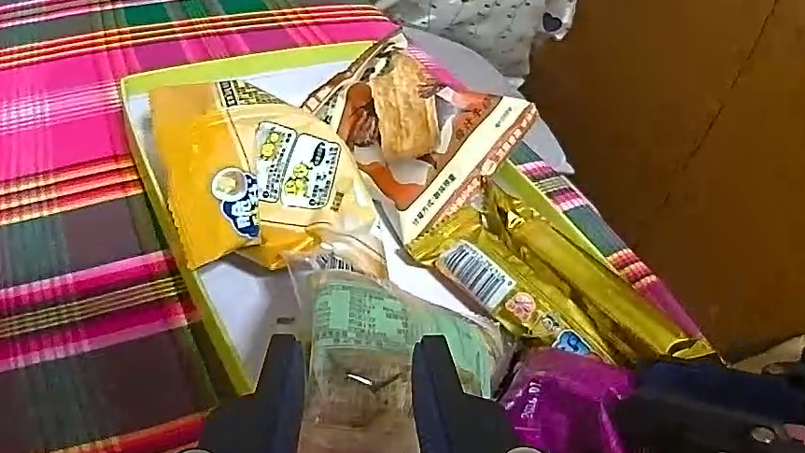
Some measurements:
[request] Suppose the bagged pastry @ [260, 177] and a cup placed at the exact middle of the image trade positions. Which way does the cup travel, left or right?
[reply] left
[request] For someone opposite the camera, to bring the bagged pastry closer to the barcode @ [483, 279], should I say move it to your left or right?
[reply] left
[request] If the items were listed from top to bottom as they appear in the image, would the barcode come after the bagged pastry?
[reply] yes
